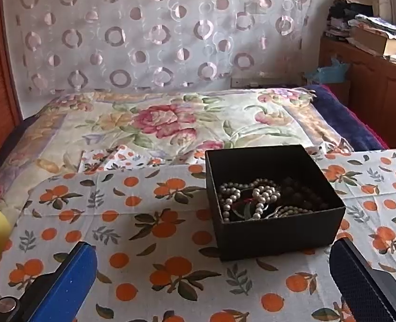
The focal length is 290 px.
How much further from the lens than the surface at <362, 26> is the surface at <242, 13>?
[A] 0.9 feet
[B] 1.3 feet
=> [B] 1.3 feet
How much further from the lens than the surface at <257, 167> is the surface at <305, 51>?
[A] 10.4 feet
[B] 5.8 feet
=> [B] 5.8 feet
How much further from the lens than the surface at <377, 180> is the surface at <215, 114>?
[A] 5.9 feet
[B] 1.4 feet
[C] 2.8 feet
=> [C] 2.8 feet
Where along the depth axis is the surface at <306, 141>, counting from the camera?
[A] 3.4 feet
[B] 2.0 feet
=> [A] 3.4 feet
